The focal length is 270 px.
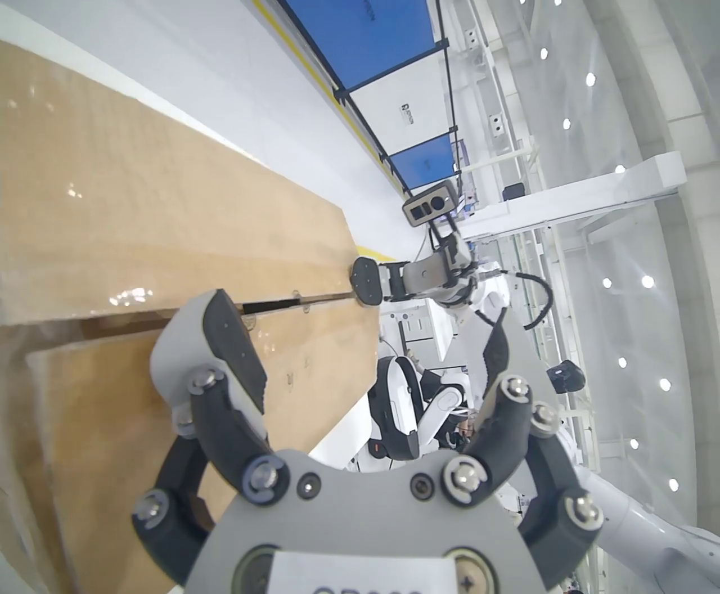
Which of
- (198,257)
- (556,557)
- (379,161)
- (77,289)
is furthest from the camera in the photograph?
(379,161)

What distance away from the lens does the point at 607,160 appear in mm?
5626

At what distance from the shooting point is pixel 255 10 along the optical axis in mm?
1617

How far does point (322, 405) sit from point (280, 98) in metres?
2.152

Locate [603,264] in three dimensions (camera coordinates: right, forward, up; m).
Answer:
(5.731, 6.277, 0.796)

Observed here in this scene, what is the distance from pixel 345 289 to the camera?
30.0cm

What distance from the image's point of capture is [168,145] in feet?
0.460

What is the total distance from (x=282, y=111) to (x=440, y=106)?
2.214m

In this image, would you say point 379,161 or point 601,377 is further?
point 601,377

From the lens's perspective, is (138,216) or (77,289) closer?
(77,289)

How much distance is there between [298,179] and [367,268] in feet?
5.620

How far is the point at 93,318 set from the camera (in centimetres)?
9.2

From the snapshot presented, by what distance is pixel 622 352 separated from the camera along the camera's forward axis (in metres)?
6.026

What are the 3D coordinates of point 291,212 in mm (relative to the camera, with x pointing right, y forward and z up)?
(-68, 243, 78)

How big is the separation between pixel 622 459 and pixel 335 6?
9602 mm

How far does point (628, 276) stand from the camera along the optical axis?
600.8cm

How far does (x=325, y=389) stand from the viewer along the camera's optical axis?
243mm

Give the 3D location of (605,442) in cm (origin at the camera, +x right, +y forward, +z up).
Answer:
(575.2, 606.5, -352.7)

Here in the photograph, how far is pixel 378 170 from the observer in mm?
3751

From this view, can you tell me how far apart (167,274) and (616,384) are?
8.694 metres

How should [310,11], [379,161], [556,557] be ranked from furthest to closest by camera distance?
[379,161] → [310,11] → [556,557]

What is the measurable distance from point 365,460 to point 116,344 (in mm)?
2104

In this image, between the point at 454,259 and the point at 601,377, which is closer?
the point at 454,259
